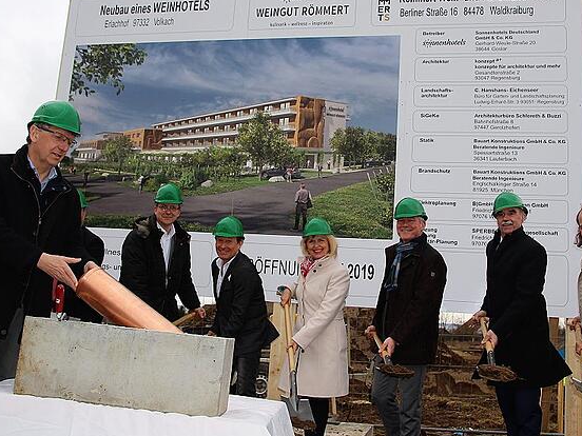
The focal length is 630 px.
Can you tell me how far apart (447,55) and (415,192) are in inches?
47.1

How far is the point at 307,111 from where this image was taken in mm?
5534

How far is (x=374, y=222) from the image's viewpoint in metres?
5.17

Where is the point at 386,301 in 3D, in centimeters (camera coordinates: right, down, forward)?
(62, 55, 407)

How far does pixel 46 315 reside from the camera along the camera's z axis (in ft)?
8.90

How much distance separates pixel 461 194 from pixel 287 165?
1511 millimetres

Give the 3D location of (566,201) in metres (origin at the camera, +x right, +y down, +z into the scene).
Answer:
(2.14, -0.13, 4.80)

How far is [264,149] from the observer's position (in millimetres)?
5590

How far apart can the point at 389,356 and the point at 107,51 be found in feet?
13.4

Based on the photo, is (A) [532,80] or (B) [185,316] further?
(A) [532,80]

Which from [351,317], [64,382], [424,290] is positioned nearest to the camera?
[64,382]

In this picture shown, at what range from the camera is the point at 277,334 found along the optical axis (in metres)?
4.27

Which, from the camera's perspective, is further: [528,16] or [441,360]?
[441,360]

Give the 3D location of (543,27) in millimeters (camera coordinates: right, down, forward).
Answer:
(2066, -1557, 5059)

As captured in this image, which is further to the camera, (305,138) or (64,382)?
(305,138)

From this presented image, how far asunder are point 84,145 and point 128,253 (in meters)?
2.30

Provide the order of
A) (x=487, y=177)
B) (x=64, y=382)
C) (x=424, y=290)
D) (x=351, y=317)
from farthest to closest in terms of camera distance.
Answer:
1. (x=351, y=317)
2. (x=487, y=177)
3. (x=424, y=290)
4. (x=64, y=382)

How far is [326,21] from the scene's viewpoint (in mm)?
5589

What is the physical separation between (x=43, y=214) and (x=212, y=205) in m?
3.00

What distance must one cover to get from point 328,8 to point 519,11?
1631 mm

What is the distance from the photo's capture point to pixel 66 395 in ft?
5.69

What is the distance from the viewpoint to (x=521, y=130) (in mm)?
4948

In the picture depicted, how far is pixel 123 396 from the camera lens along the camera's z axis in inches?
66.4
